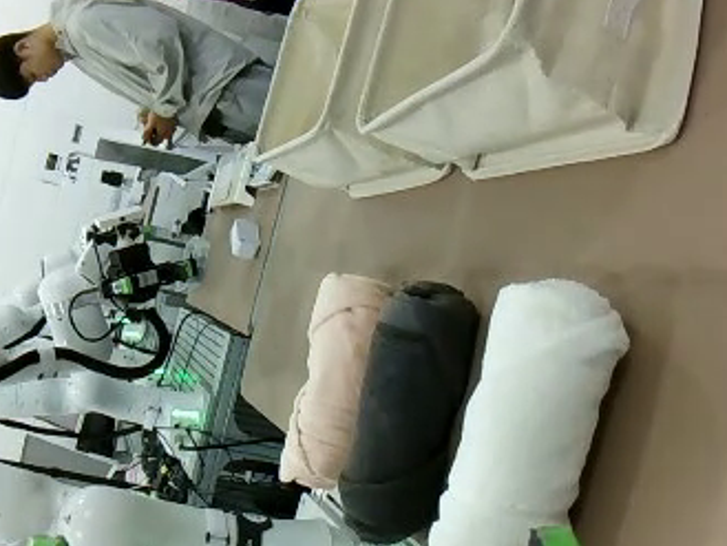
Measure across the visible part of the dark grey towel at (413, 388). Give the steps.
Physical span ≈ 20.6 cm
Edges: (379, 540), (438, 284)
Span in the image = √((438 − 379)² + (540 − 284)²) = 263 px
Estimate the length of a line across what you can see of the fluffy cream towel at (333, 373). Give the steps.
Physical span ≈ 20.7 cm
Edges: (303, 483), (360, 276)
Span in the image = √((360 − 303)² + (483 − 276)²) = 215 px
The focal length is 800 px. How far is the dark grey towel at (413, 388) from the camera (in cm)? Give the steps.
Distance from the camera = focal length × physical span / span in the image = 800 × 20.6 / 263 = 62.7 cm
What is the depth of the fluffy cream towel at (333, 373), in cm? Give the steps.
Distance from the camera = focal length × physical span / span in the image = 800 × 20.7 / 215 = 77.0 cm
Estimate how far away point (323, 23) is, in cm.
91.3
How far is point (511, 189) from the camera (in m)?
0.64
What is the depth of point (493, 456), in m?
0.44
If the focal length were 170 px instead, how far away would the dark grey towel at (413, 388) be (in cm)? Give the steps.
Distance from the camera = focal length × physical span / span in the image = 170 × 20.6 / 263 = 13.3 cm
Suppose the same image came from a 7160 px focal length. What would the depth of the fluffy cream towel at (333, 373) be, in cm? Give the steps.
Distance from the camera = focal length × physical span / span in the image = 7160 × 20.7 / 215 = 689.4 cm
